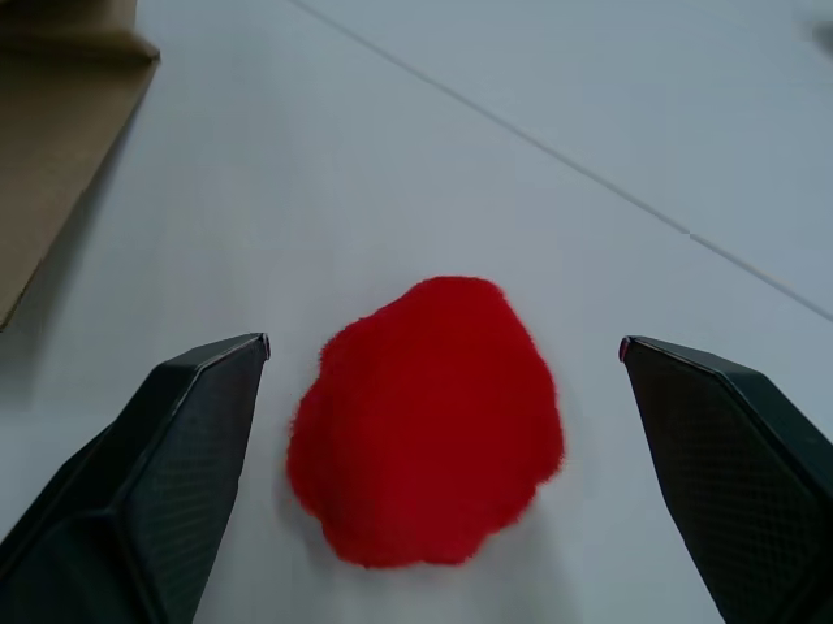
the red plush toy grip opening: 7.0 cm
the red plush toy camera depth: 10.9 cm
